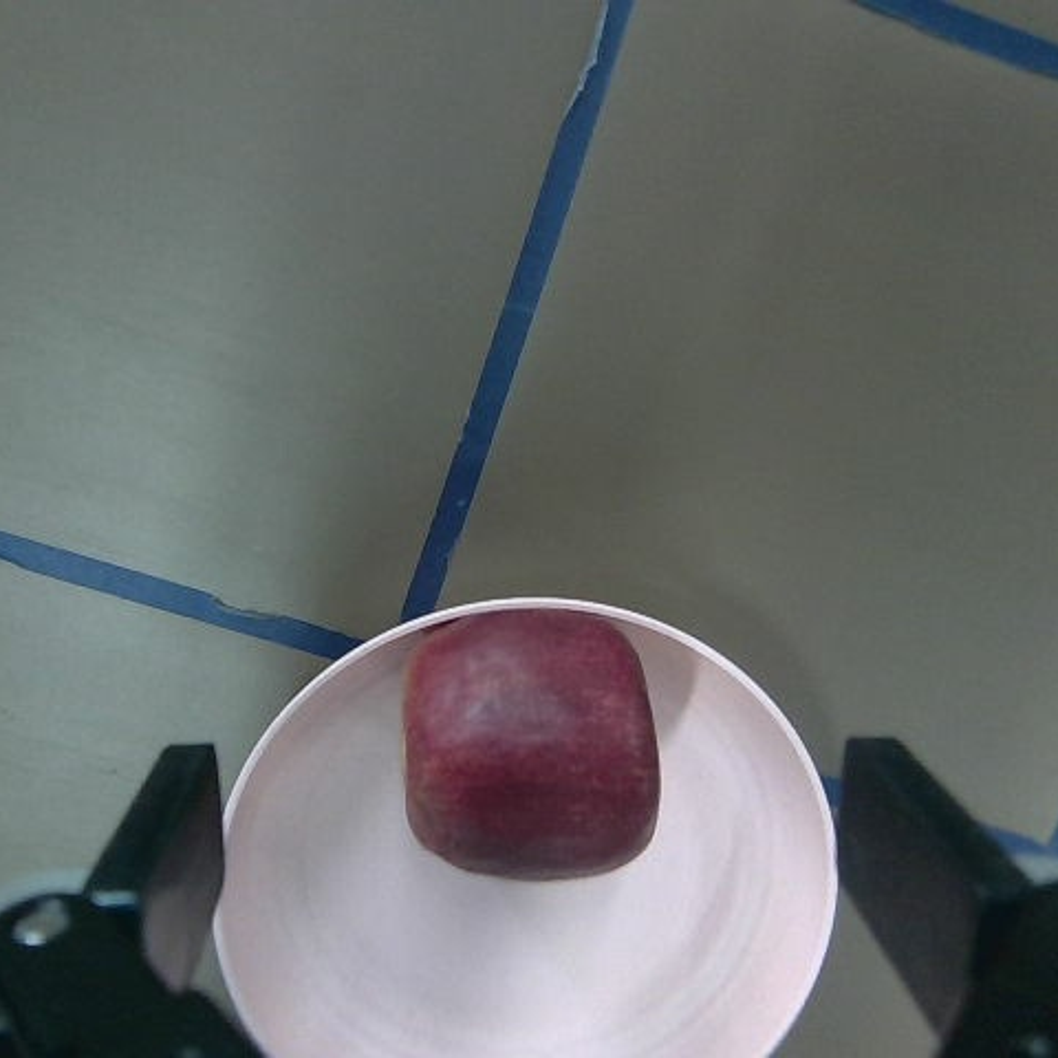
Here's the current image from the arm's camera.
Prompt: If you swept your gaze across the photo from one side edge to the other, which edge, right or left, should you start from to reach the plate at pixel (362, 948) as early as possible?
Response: Left.

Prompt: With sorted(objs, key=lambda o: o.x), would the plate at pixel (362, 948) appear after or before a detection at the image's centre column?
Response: Before.

